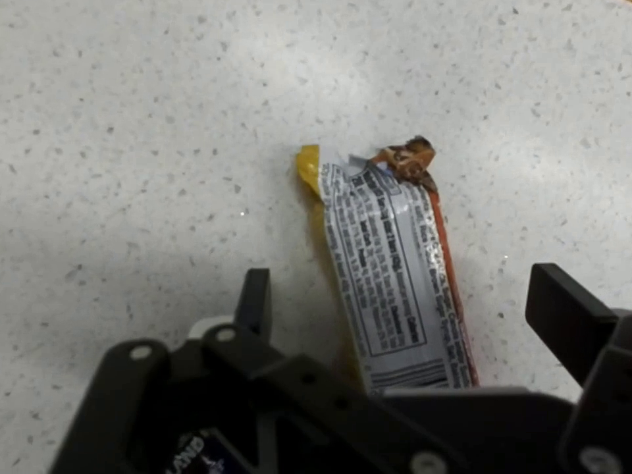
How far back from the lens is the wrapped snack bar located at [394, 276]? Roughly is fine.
6 inches.

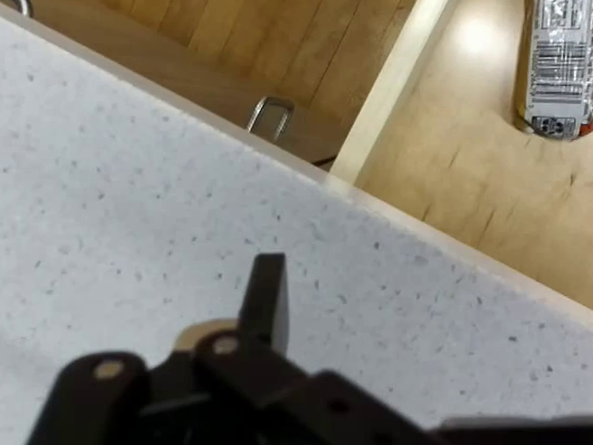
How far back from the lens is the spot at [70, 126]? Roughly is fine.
10 inches.

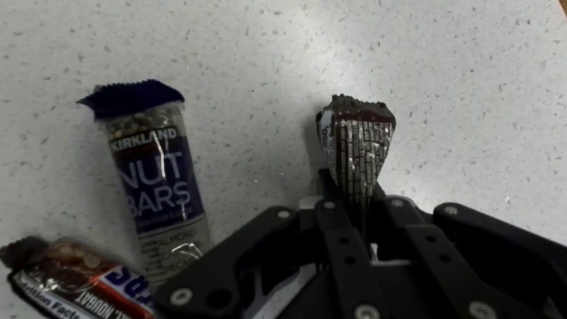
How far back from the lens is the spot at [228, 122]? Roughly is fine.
7 inches.

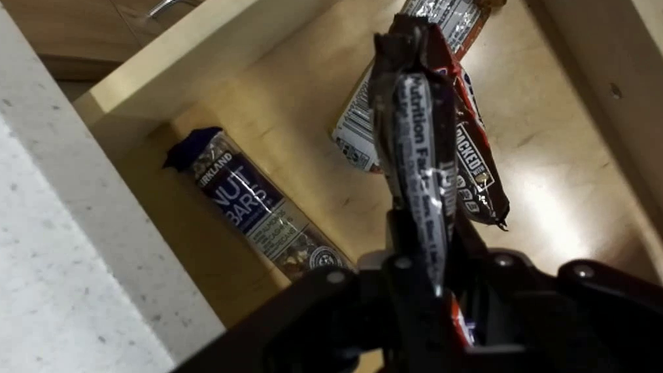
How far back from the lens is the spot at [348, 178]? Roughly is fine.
12 inches.

